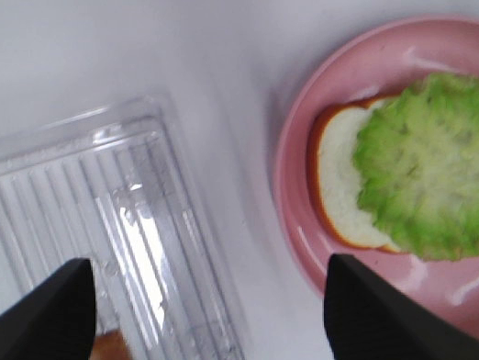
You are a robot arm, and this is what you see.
Can you tell me the distance from the gripper's fingers to the glossy pink plastic plate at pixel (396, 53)?
23.6 cm.
